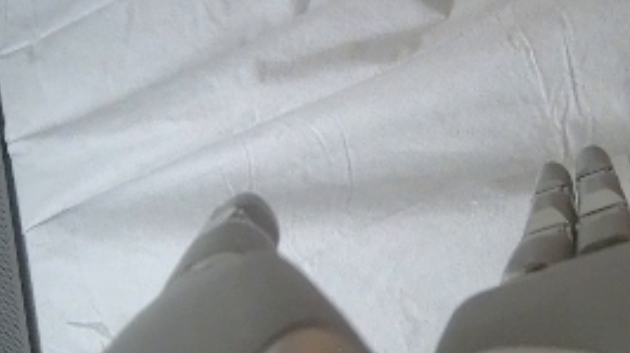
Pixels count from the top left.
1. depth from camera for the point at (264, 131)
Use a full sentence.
The estimated depth of the point at (264, 131) from the camera is 630 mm.
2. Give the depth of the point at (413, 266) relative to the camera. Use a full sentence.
The camera sees the point at (413, 266) at a depth of 555 mm.
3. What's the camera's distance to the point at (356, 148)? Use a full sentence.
In this image, the depth of the point at (356, 148) is roughly 604 mm.
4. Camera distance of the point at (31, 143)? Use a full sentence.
Seen from the camera, the point at (31, 143) lies at a depth of 793 mm.
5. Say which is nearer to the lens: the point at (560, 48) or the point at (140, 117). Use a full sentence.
Weighing the point at (560, 48) against the point at (140, 117) for camera distance, the nearer is the point at (560, 48).
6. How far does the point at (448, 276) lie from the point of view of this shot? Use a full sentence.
As far as I can tell, the point at (448, 276) is 540 mm from the camera.
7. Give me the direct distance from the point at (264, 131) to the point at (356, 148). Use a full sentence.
The distance of the point at (264, 131) from the point at (356, 148) is about 107 mm.
